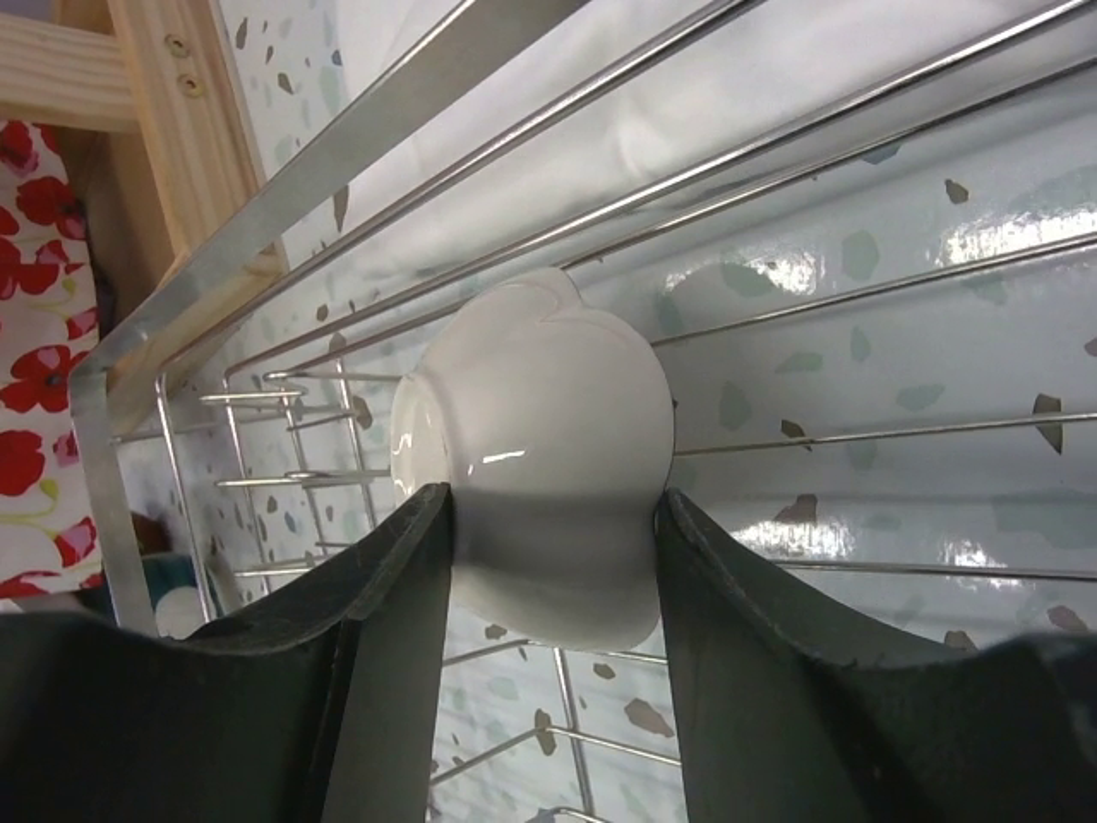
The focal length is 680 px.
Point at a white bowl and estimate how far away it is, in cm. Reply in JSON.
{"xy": [535, 407], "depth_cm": 13.9}
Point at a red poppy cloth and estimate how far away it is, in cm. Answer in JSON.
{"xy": [47, 287], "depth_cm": 47.1}
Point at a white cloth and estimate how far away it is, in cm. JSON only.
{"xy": [782, 60], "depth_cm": 14.5}
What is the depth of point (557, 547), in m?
0.138
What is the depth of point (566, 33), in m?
0.184
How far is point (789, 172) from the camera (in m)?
0.169
